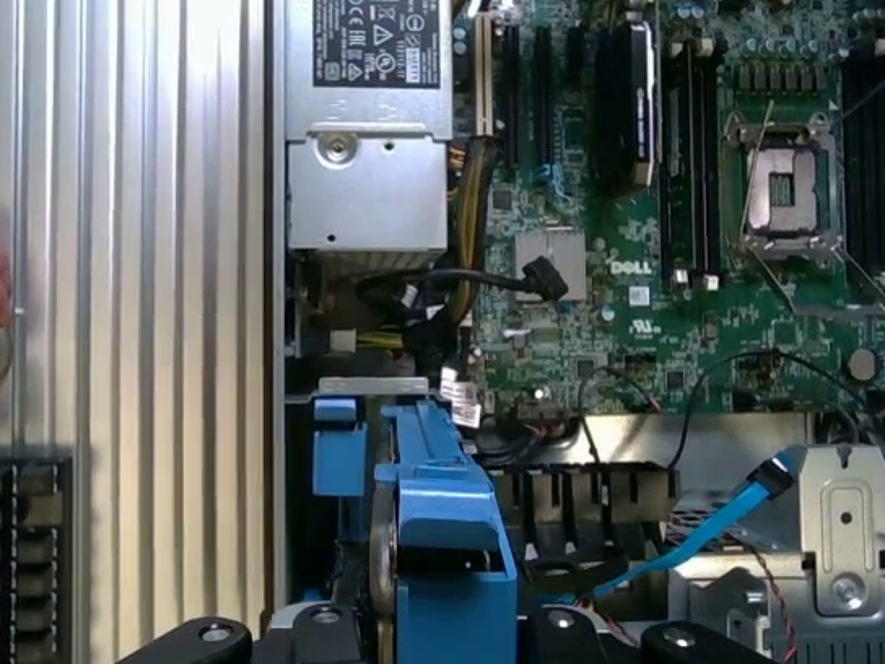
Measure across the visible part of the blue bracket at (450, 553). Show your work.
Actual size ~ 1.8 cm
Endpoints: (398, 558), (510, 548)
Size in pixels = sqrt((510 - 398)**2 + (558 - 548)**2) = 112 px
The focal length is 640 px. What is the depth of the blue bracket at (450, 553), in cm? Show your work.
Distance = focal length * actual size / size in pixels = 640 * 1.8 / 112 = 10.3 cm
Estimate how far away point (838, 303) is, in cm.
41.5
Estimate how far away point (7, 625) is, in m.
0.371
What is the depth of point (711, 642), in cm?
9.2
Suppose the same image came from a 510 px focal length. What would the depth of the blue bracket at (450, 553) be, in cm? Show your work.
Distance = focal length * actual size / size in pixels = 510 * 1.8 / 112 = 8.2 cm
